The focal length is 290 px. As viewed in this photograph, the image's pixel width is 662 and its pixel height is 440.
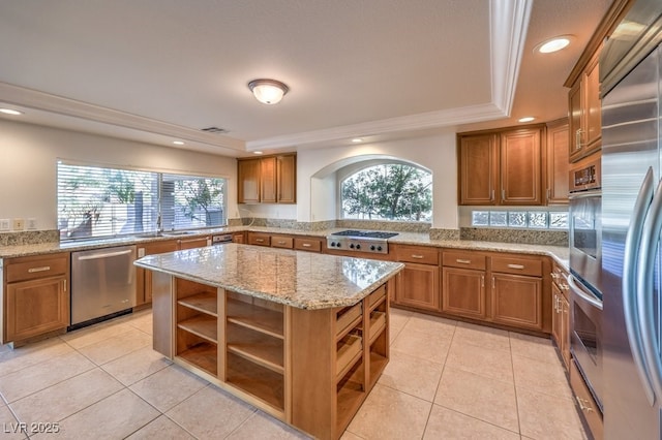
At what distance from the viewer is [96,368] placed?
7.84 ft

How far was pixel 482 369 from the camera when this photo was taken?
240cm

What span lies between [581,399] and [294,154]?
14.3ft

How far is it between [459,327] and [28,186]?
16.2ft

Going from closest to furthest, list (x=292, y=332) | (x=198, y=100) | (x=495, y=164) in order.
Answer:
1. (x=292, y=332)
2. (x=198, y=100)
3. (x=495, y=164)

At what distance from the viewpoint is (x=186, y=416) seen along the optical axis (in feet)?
6.10

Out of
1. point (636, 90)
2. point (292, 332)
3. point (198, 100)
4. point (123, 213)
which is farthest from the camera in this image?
point (123, 213)

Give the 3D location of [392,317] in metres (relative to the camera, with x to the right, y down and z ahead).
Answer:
(0.73, 1.16, 3.49)

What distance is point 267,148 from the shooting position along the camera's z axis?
4598 millimetres

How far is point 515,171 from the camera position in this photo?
10.8 ft

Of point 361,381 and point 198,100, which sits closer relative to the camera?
point 361,381

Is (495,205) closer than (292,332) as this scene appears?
No

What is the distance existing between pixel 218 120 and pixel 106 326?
103 inches

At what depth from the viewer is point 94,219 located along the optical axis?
12.2ft

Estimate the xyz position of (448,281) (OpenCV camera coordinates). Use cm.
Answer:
(134, 70, 333)

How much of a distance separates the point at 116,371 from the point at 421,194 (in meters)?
4.01

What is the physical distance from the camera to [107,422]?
1801 mm

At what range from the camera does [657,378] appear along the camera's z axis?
2.45 feet

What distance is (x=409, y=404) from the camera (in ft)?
6.50

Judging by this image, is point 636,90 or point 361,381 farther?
point 361,381

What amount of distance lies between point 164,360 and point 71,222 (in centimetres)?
232

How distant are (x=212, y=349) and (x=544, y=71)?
326cm

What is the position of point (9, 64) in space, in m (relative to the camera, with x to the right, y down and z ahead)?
(-2.29, -1.11, 2.09)
